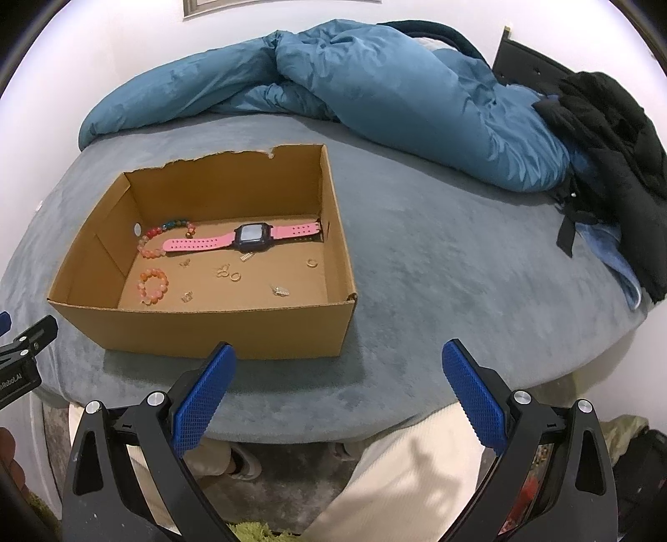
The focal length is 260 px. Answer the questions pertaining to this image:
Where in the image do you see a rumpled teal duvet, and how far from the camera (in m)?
(375, 84), 0.360 m

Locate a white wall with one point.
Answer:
(84, 50)

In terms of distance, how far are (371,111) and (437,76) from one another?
14.5 centimetres

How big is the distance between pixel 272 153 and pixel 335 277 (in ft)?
0.581

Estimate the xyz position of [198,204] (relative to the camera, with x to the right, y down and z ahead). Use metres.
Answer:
(-0.201, -0.100, 0.312)

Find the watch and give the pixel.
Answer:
(250, 239)

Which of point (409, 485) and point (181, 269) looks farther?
point (181, 269)

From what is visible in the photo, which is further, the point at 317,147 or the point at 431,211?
the point at 431,211

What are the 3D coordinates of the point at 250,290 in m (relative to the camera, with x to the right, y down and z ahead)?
(-0.102, 0.018, 0.278)

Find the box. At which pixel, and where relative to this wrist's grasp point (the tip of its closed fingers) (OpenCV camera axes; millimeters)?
[217,329], offset (-88, 3, 34)

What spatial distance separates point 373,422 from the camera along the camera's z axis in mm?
211

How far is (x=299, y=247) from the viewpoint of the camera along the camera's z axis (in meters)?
0.321

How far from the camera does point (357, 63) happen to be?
1.154 ft

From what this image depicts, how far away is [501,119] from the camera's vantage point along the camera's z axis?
491 millimetres

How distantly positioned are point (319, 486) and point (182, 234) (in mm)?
710

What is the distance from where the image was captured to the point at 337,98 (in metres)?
0.422

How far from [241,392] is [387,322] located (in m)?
0.166

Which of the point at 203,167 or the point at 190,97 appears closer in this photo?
the point at 203,167

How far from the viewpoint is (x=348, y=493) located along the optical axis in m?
0.193

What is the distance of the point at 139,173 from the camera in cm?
24.9

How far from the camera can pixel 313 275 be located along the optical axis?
29.8 centimetres
